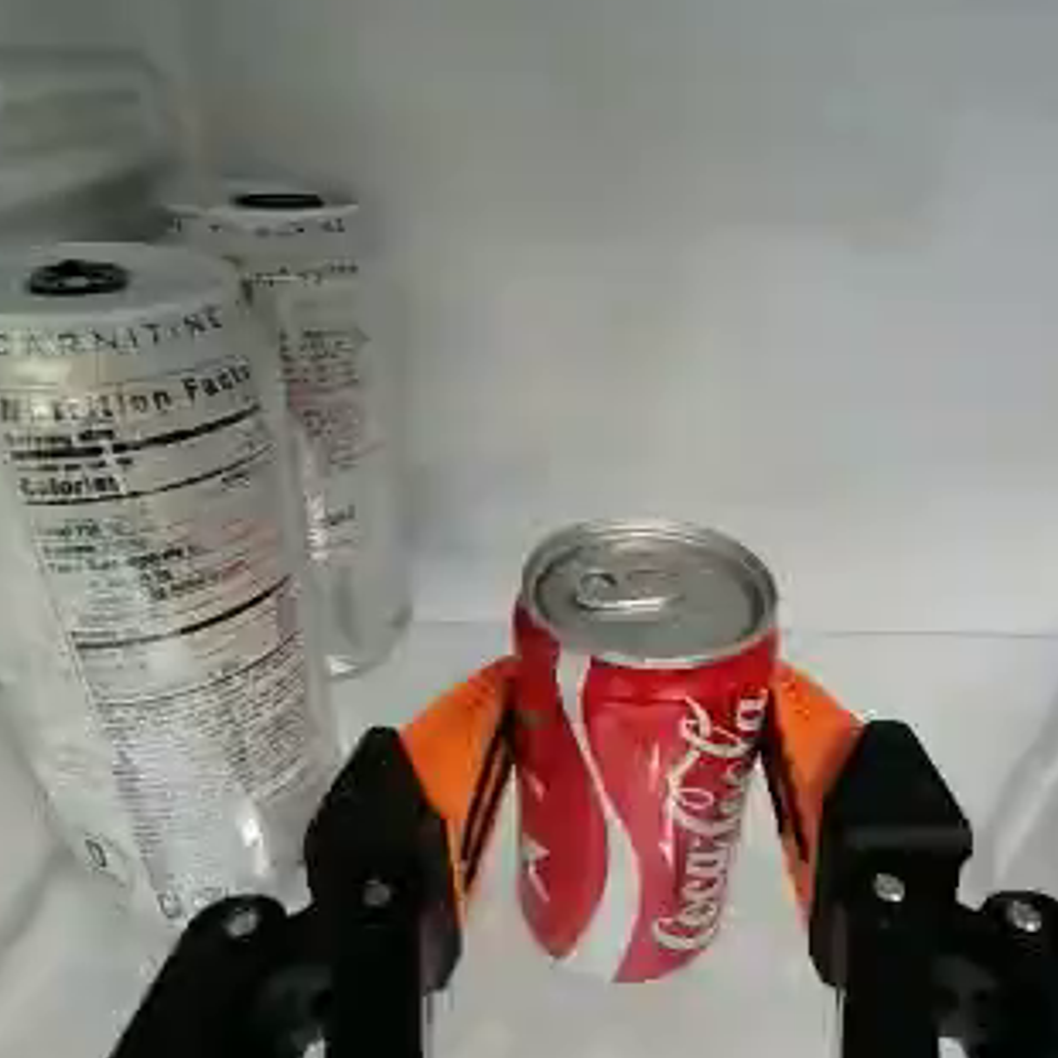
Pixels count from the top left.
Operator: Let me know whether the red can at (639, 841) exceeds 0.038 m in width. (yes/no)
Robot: Yes.
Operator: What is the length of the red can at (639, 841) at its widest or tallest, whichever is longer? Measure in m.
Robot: 0.11
